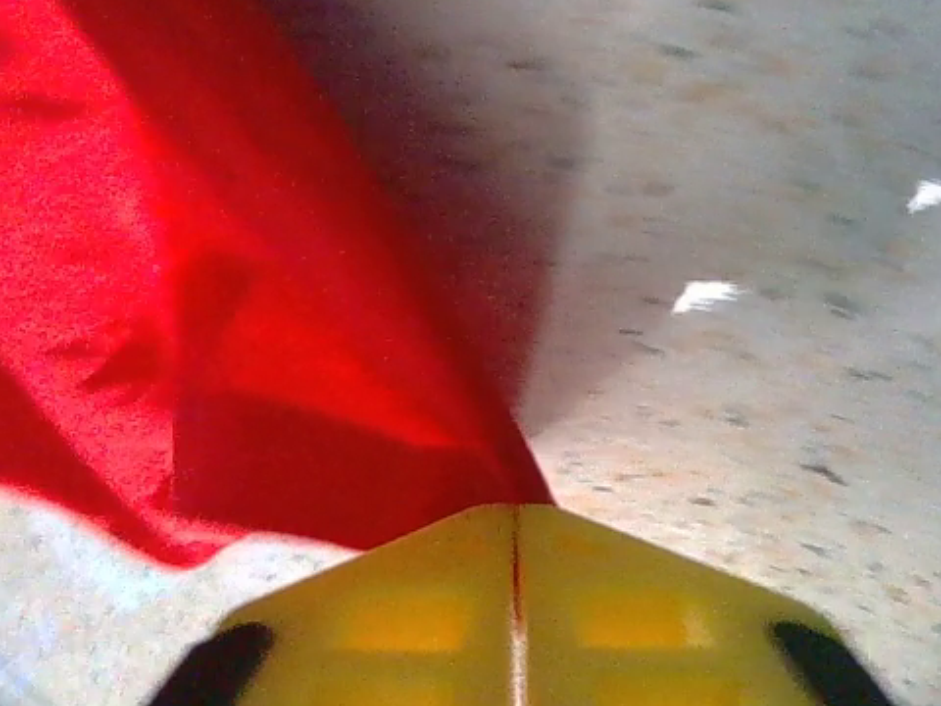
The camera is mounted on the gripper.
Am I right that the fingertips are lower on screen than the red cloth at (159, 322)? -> yes
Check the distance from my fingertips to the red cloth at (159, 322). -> 8.2 cm
